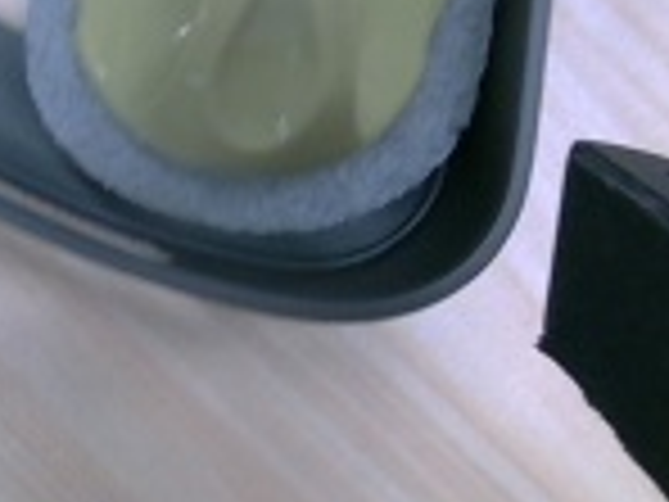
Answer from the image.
How far off is the spot at 440,33 from whoever took this picture? 17.0 centimeters
please estimate depth for the spot at 323,431 20.4 centimeters
Between the spot at 436,56 and the spot at 291,228, how far is it? 3.8 centimeters
How far from the spot at 237,160 is the spot at 341,305? 2.8 centimeters
